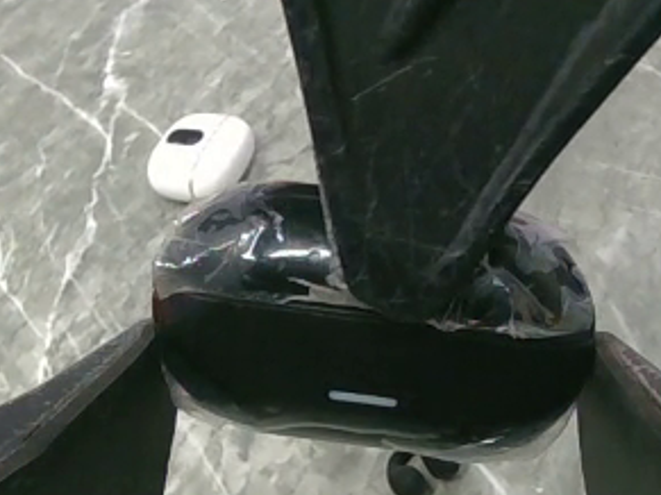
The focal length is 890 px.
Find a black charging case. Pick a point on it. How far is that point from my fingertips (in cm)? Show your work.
Where the fingertips would meet: at (384, 350), depth ≈ 14.9 cm
Black charging case: at (273, 350), depth ≈ 12.5 cm
Ahead = object depth − fingertip depth = 12.5 − 14.9 = -2.4 cm
Right of the fingertips ≈ -1.5 cm
Down from the fingertips ≈ -0.3 cm
Straight-line distance = √(ahead² + right² + down²) = √((-2.4)² + (-1.5)² + (-0.3)²) = 2.8 cm
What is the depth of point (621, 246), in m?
0.39
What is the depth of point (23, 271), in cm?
41.0
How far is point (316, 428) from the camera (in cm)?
13.1
